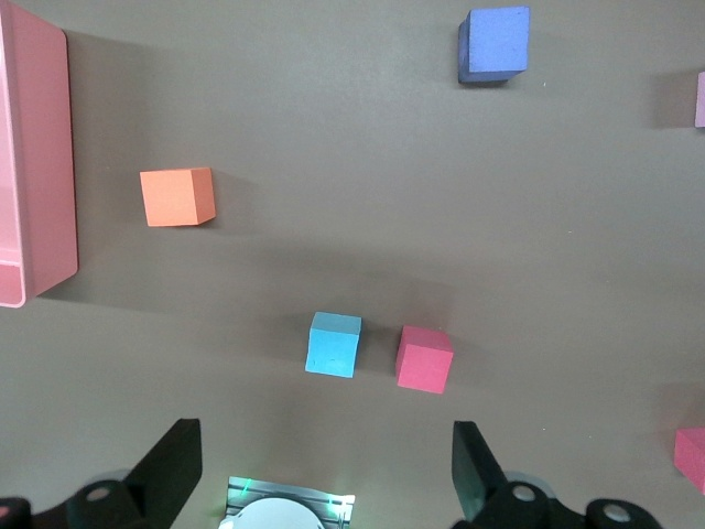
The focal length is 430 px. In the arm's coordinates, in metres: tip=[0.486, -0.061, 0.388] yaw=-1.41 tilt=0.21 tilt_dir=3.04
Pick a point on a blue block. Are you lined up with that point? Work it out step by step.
Blue block: pixel (492, 35)
Spot straight below the gripper: (364, 227)
Offset right in the image ≈ 0.135 m
Offset up in the image ≈ 0.206 m
Image right, in the arm's axes = (cos(yaw), sin(yaw)) = (cos(-1.41), sin(-1.41)) = (0.160, -0.987)
Image up, in the arm's axes = (-sin(yaw), cos(yaw)) = (0.987, 0.160)
Move = offset right * image right + offset up * image up = 0.135 * (0.160, -0.987) + 0.206 * (0.987, 0.160) = (0.225, -0.100) m
Goal = tip + move = (0.486, -0.061) + (0.225, -0.100) = (0.711, -0.161) m
Length of the move = sqrt(0.225^2 + (-0.100)^2) = 0.246 m
Lined up (within 0.02 m)? 0.246 >= 0.02, so no
